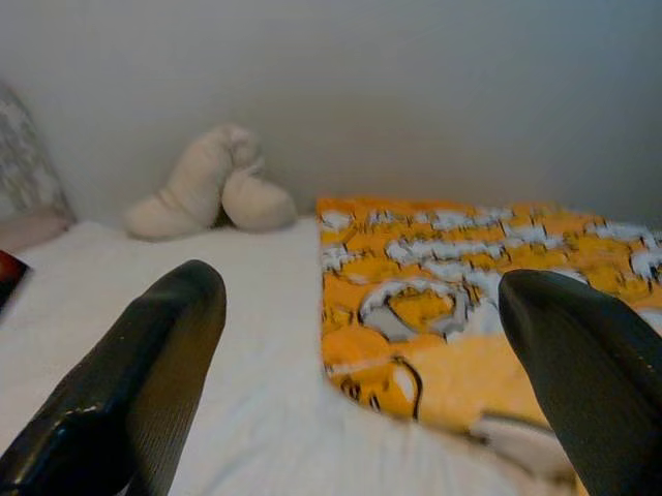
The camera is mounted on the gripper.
Between the point at (x=535, y=295) and the point at (x=130, y=226), which is further from where the shot was taken?

The point at (x=130, y=226).

Can you estimate how far the point at (x=620, y=341) is from the point at (x=19, y=288)?

977mm.

The point at (x=42, y=169) — depth?

1244mm.

Compute the norm of the vector from the point at (x=130, y=226) to the point at (x=252, y=182).

347mm.

How far into the scene is the point at (x=620, y=341), counting from the camera?

66mm.

How far from the camera would you say the point at (x=19, y=288) is?

803mm.

How far off is the point at (x=448, y=363) from whoever took this picture?

442mm.

